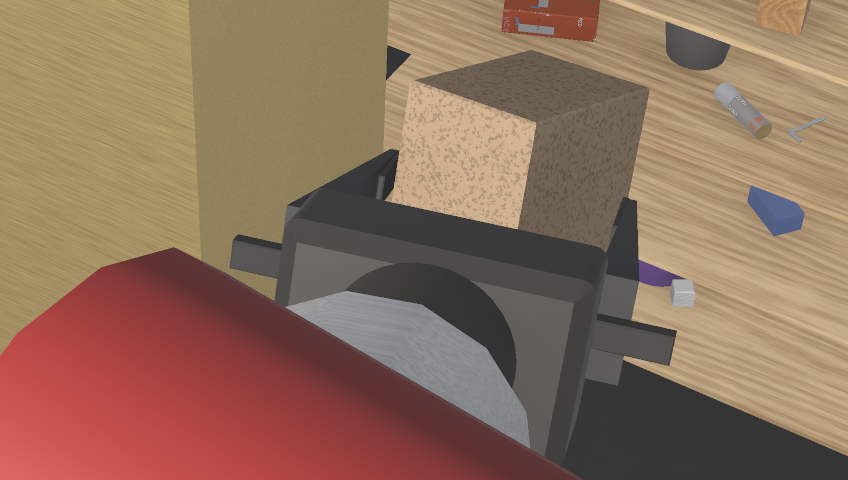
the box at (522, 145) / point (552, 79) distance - 2 in
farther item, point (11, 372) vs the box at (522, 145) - the box at (522, 145)
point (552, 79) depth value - 25 in
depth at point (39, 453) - 14 in
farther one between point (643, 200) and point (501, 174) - point (643, 200)
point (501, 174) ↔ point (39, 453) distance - 11 in
